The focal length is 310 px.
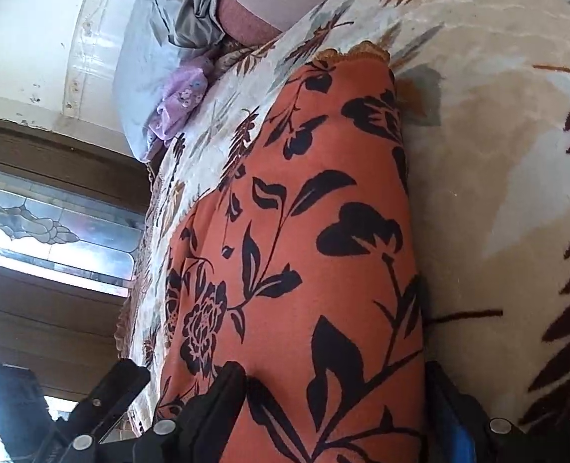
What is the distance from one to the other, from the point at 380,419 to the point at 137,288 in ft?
2.429

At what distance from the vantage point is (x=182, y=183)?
57.5 cm

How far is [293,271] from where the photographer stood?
10.6 cm

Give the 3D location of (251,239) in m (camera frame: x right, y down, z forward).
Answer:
(-0.017, 0.004, 0.153)

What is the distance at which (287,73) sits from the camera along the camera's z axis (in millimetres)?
354

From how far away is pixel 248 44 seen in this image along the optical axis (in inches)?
21.39

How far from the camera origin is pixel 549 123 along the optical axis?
0.093 meters

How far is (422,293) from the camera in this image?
0.398ft

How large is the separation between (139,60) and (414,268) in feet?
2.889

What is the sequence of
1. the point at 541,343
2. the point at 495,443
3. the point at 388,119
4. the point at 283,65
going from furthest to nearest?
the point at 283,65 > the point at 388,119 > the point at 541,343 > the point at 495,443

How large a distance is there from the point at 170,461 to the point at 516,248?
0.446 feet

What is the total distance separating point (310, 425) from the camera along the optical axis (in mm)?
78

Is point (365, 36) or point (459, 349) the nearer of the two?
point (459, 349)

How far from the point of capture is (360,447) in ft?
0.219

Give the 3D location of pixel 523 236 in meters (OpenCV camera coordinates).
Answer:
(0.091, -0.002, 0.092)

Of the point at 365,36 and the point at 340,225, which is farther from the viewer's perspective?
the point at 365,36

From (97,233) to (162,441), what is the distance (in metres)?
1.224
